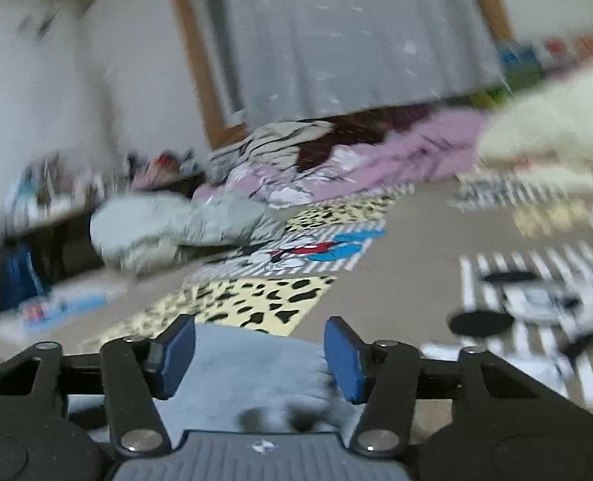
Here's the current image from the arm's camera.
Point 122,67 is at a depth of 210.4 centimetres.
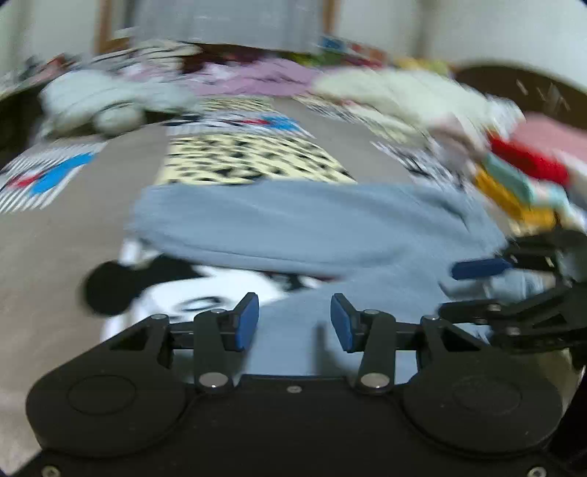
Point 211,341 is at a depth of 7.9 centimetres.
